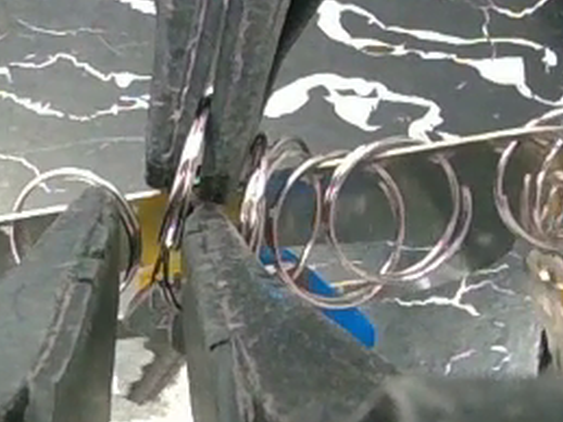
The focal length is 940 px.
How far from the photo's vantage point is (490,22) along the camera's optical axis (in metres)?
0.40

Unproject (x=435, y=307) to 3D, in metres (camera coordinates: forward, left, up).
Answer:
(0.344, -0.052, -0.033)

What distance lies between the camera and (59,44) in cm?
40.3

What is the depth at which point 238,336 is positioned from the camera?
0.09 m

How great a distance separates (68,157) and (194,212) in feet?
0.84

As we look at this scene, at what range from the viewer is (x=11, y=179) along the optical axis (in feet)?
1.22

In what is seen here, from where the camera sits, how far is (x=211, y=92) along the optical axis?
133mm

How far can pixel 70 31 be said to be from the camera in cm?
40.6

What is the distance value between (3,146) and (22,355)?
1.028ft

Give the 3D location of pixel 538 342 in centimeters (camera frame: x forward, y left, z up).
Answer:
(33.9, -8.5, -4.3)

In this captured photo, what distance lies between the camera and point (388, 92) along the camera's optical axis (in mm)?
387

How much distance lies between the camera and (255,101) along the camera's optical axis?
133 mm

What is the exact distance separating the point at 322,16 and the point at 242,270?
1.026 ft

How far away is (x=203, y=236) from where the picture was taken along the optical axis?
121 millimetres

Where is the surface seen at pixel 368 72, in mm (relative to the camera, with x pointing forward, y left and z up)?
(392, -35, 57)
